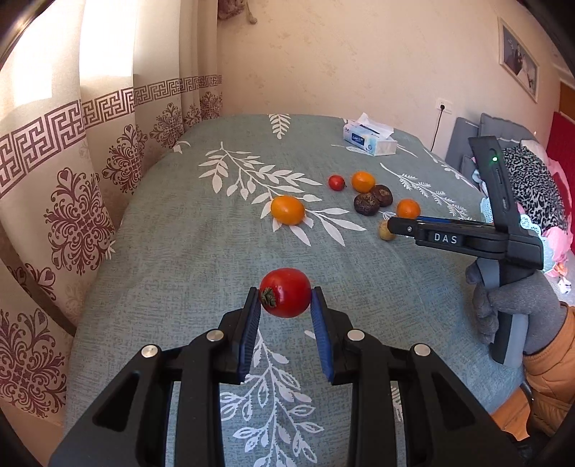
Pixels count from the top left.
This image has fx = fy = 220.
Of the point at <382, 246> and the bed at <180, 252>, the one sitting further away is the point at <382, 246>.
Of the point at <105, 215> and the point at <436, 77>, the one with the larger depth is the point at <436, 77>.
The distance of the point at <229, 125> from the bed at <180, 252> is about 489 mm.
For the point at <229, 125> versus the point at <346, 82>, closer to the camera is the point at <229, 125>.
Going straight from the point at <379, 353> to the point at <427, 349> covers 19 mm.
